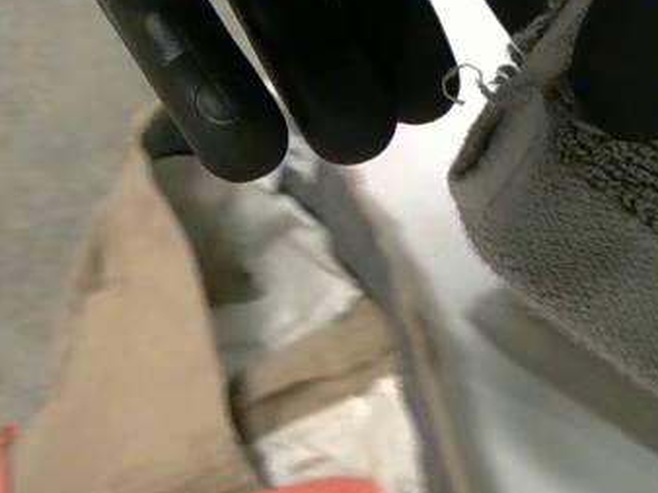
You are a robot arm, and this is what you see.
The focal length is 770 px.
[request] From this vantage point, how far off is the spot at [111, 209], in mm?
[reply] It's 342 mm away.
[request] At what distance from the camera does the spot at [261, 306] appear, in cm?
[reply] Depth: 38.6 cm.
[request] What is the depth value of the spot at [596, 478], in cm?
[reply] Roughly 21.2 cm from the viewpoint.
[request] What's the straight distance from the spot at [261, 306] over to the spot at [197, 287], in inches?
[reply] ~3.2 in
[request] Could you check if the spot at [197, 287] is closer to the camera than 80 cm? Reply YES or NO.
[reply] YES
